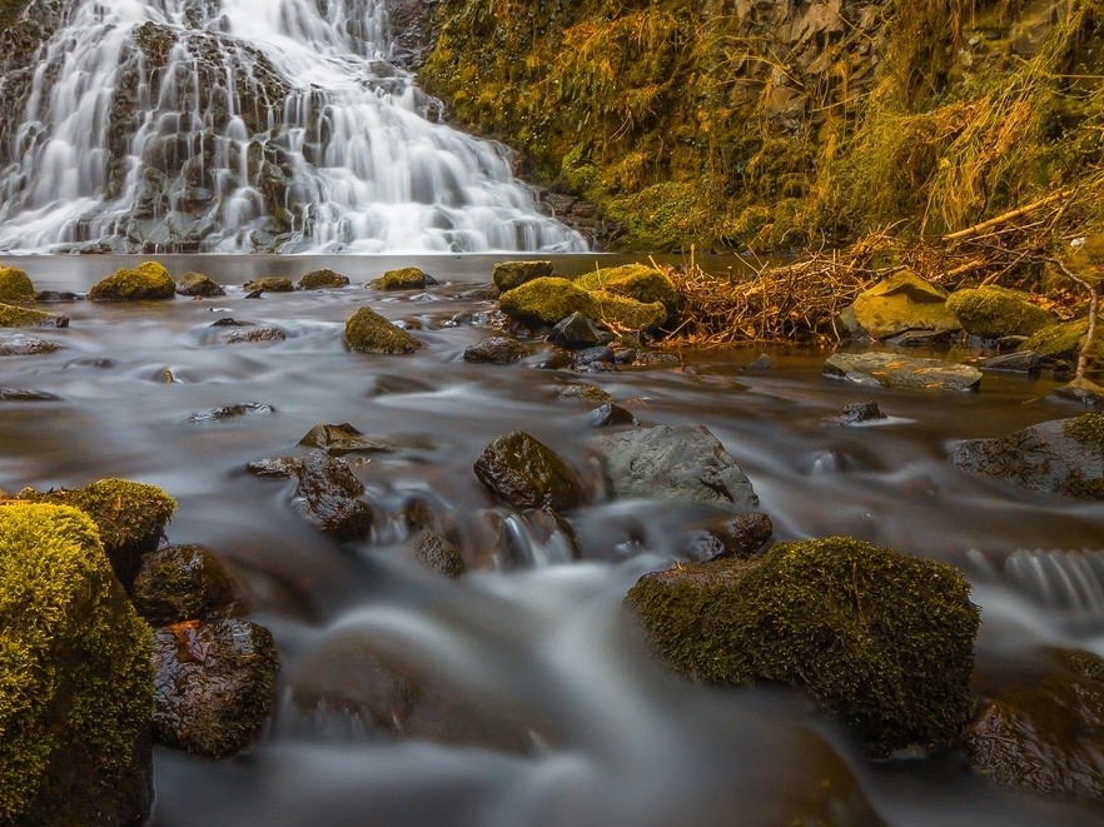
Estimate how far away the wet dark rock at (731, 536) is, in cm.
364.8
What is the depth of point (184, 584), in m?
2.881
